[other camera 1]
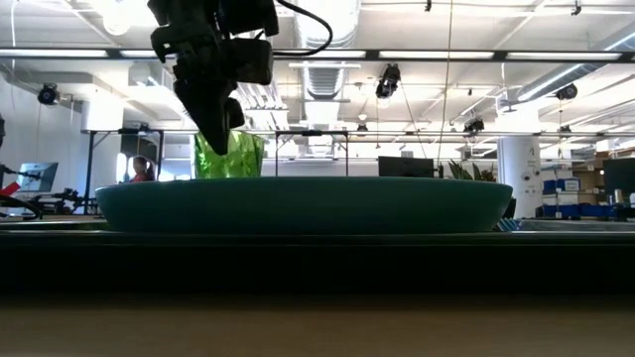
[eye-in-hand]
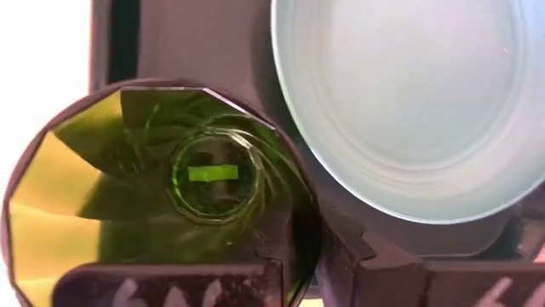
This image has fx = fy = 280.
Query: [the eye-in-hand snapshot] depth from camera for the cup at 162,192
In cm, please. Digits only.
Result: 12
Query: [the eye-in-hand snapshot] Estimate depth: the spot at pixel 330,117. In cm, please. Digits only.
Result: 21
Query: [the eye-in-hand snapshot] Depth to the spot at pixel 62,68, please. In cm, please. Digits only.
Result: 20
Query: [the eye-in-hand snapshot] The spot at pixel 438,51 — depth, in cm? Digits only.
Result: 23
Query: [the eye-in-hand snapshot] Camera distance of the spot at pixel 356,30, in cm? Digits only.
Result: 22
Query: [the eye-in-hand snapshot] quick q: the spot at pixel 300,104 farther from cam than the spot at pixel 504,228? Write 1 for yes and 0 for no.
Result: 0
